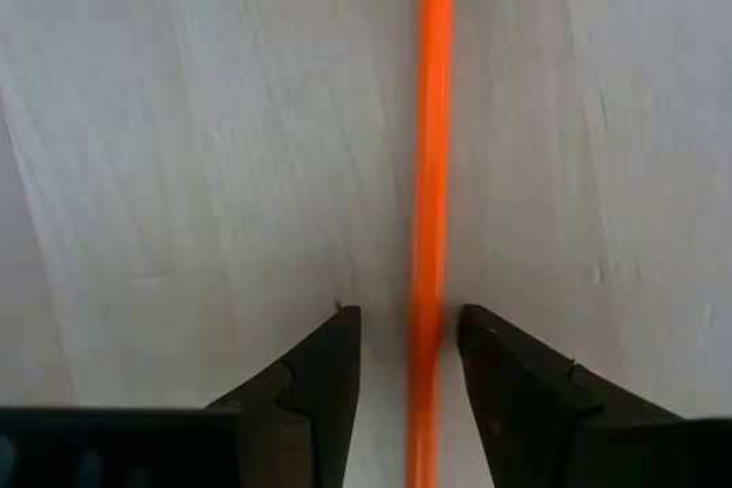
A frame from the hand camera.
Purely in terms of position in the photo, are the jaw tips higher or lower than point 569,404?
higher
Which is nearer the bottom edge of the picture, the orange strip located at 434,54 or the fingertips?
the fingertips
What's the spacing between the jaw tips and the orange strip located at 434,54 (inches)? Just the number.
2.5
